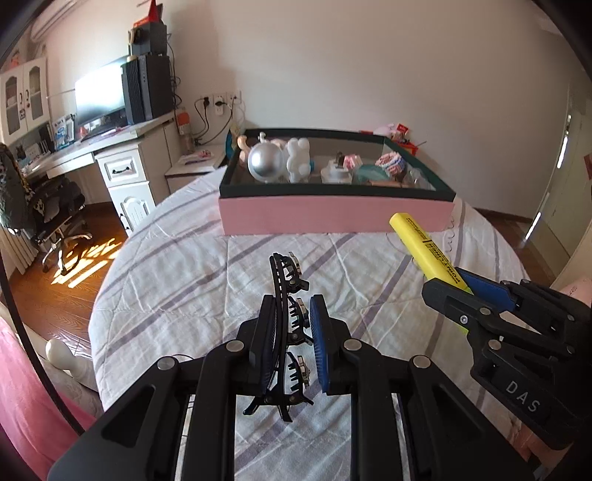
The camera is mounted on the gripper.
For this image, determine the depth of the silver ball seen at <265, 163>.
a: 3 inches
b: 17 inches
c: 5 inches
d: 9 inches
-> d
With the desk seen at <122, 163> as zero, what's the depth of point <293, 89>?
a: 12 inches
b: 23 inches
-> a
What's the distance to point <228, 118> from the camera position?
a: 293 inches
b: 159 inches
c: 47 inches
d: 87 inches
-> c
What distance separates the highlighter seen at <426, 252> from the camera?
a: 5 inches
b: 10 inches
-> a
Can you tell how far point <450, 177> is from the camera?
a: 57 inches
b: 106 inches
-> a
